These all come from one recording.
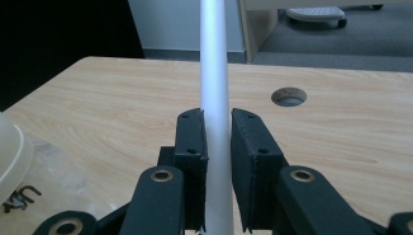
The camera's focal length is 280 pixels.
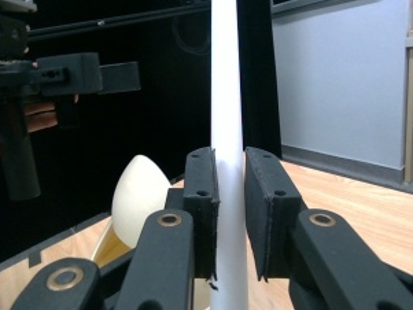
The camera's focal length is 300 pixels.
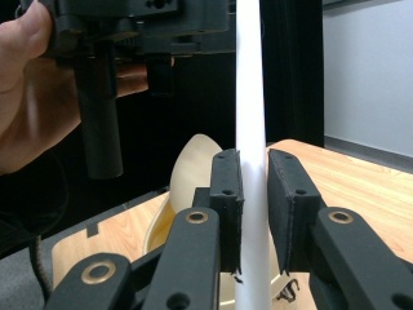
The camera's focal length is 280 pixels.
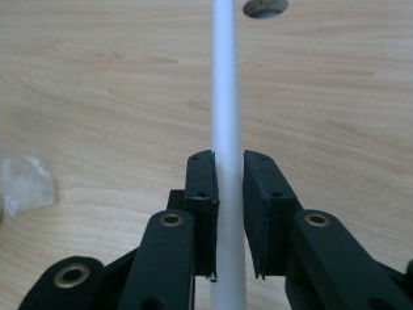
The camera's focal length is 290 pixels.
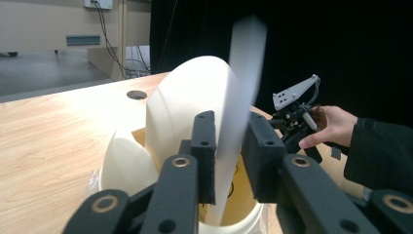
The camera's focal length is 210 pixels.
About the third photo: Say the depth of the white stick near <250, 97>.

About 10 centimeters.

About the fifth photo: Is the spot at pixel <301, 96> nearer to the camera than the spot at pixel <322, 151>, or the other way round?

The spot at pixel <301, 96>.

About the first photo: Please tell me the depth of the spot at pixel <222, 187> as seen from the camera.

About 9 centimeters.

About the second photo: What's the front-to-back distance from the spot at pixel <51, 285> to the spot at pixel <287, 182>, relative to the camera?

About 3 centimeters.

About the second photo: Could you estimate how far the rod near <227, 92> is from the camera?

About 10 centimeters.

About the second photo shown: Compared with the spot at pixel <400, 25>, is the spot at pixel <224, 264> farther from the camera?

No.

